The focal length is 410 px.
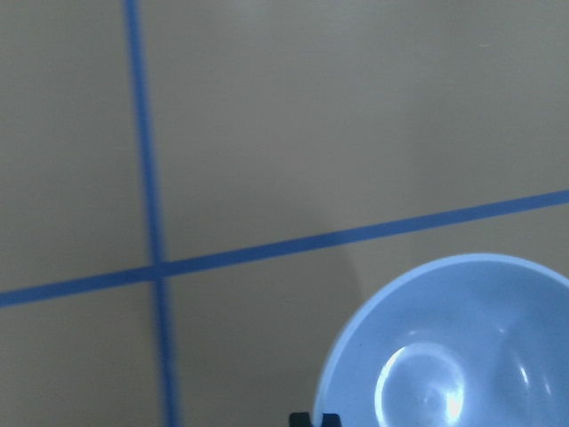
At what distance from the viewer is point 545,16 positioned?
13.12 inches

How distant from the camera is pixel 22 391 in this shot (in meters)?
0.261

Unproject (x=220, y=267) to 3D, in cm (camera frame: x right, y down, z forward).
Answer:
(-4.4, 3.6, 28.2)

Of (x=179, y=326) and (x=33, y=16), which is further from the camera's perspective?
(x=33, y=16)

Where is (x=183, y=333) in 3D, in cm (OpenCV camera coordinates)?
(-6.7, 7.8, 27.3)

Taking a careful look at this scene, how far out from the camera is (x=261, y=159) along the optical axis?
29.6 cm

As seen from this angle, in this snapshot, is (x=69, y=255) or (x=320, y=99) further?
(x=320, y=99)

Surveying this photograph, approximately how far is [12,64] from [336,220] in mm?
254

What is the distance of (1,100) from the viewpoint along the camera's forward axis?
0.285 metres

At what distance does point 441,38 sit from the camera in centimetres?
32.2

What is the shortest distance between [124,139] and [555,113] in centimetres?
32.7

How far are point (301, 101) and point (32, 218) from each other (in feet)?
0.665

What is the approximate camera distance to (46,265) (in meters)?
0.273

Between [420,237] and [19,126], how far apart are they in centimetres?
29.2

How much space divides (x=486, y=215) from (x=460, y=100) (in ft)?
0.297

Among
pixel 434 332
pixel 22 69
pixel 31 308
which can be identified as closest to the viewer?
pixel 434 332

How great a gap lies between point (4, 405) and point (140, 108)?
0.698 feet

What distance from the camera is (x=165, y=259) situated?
0.919ft

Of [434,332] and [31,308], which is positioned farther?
[31,308]

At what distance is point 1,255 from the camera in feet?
0.889

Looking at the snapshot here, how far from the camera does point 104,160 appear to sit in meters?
0.286

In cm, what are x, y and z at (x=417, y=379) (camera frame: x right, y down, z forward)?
(6.8, 8.4, 21.2)

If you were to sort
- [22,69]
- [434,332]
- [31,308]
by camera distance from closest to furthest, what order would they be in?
[434,332] < [31,308] < [22,69]
